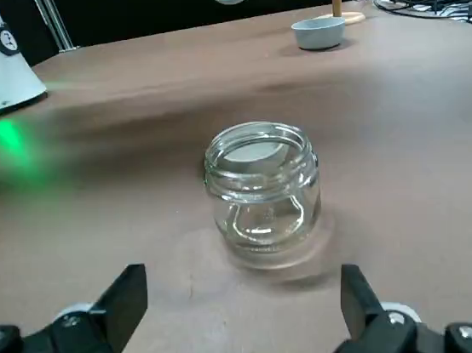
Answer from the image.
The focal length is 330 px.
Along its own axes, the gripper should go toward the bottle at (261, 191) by 0.7 centimetres to the right and 1.8 centimetres up.
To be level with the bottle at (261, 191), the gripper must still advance 8.2 centimetres.
